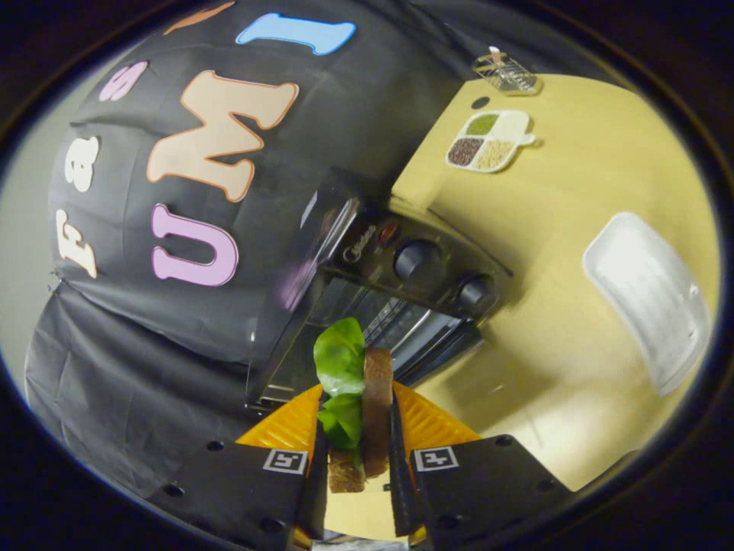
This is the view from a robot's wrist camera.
From where the camera sits, does the food at 358,405 lie nearer than pixel 501,394? Yes or no?
Yes
Can you tell me whether the yellow desk at 553,252 or pixel 231,213 is closer to the camera?
yellow desk at 553,252
Tell me if pixel 574,308 is farther away than pixel 392,177. Yes or no?
No
Which is nearer to us in this shot, pixel 537,343 or pixel 572,336?
pixel 572,336
distance from the yellow desk at 553,252 to the food at 358,405, in m?
0.231
What depth does the camera see pixel 333,130 at, in m?
0.493
